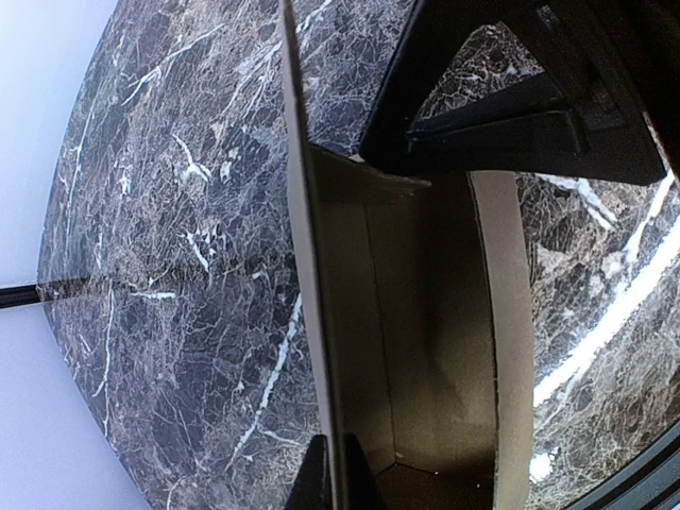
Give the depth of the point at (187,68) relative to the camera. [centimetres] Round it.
28cm
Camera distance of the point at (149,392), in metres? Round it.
0.35m
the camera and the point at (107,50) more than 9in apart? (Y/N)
Y
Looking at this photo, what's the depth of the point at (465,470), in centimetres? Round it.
16cm
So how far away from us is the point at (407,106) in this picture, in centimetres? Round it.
8cm
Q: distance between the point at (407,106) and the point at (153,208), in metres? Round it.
0.30m
